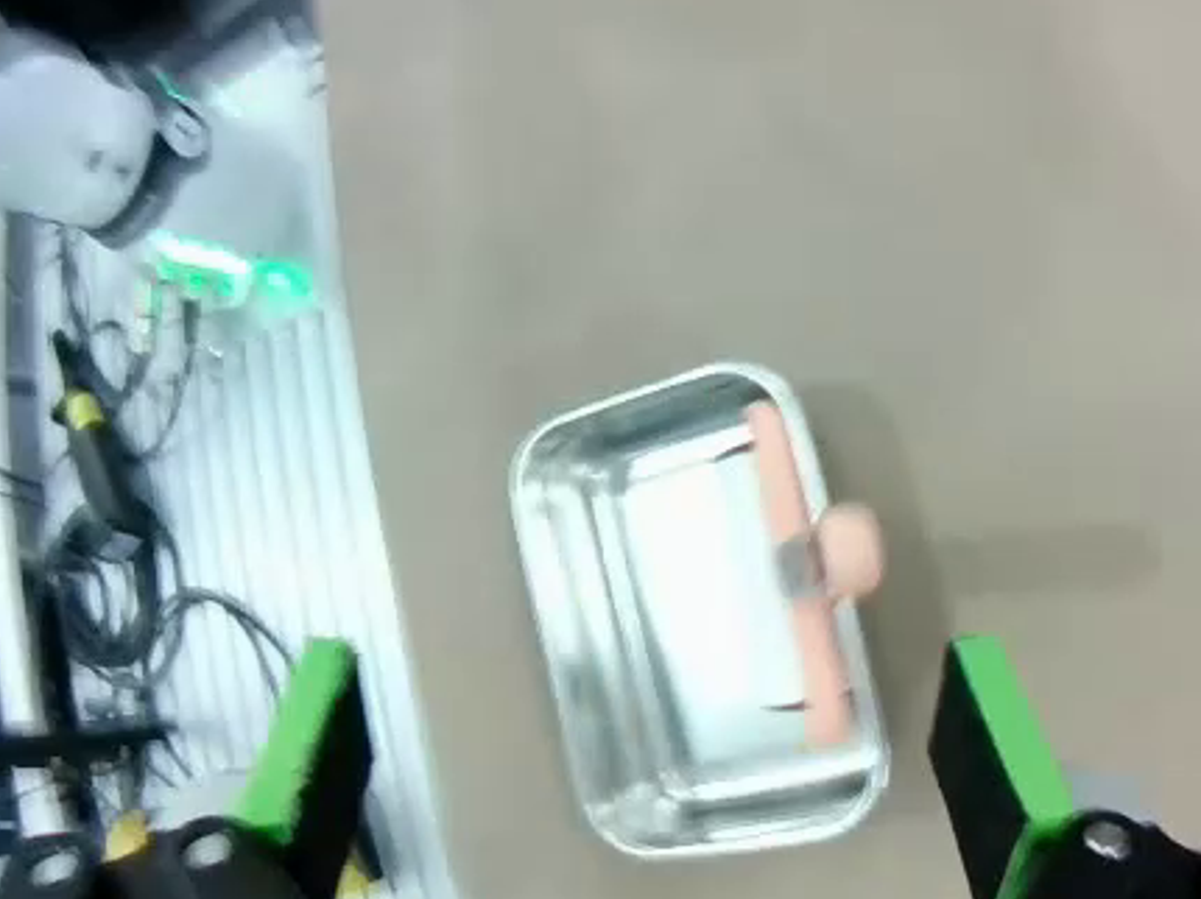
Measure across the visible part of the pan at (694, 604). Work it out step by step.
Physical size ≈ 18.7 cm
Edges: (662, 384), (769, 846)
Size in the image = √((769 − 662)² + (846 − 384)²) = 474 px
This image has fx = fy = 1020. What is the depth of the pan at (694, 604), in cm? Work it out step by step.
Depth = focal length × physical size / size in the image = 1020 × 18.7 / 474 = 40.2 cm
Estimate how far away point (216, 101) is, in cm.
77.4
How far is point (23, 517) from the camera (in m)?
0.872
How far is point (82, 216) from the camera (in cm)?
62.1
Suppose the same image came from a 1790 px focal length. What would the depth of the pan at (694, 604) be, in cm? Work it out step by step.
Depth = focal length × physical size / size in the image = 1790 × 18.7 / 474 = 70.6 cm
